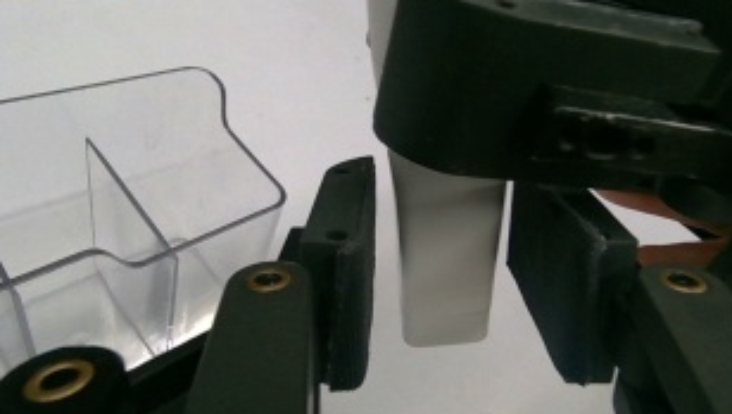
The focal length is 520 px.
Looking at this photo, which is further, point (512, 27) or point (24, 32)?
point (24, 32)

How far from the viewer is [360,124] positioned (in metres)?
0.371

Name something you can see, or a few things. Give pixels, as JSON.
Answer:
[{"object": "clear plastic organiser", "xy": [84, 198]}]

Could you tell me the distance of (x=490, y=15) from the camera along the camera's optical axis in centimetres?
5.9

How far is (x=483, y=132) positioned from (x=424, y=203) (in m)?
0.026

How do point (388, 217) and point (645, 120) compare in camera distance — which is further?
point (388, 217)

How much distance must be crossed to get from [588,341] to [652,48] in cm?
4.3

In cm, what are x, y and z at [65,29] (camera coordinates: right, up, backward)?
(-19.0, 11.3, -34.1)

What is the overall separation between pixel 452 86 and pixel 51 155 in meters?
0.162

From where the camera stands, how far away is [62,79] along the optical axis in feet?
1.024

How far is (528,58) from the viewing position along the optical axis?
0.202 ft

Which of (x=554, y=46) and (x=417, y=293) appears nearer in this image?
(x=554, y=46)

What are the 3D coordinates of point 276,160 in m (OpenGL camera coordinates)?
(-0.054, 0.029, -0.322)

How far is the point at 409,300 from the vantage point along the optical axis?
107mm

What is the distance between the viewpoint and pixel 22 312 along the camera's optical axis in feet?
0.436

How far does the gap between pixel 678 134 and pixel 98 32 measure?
373 millimetres

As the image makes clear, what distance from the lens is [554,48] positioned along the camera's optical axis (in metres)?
0.061

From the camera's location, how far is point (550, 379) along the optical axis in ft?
0.894
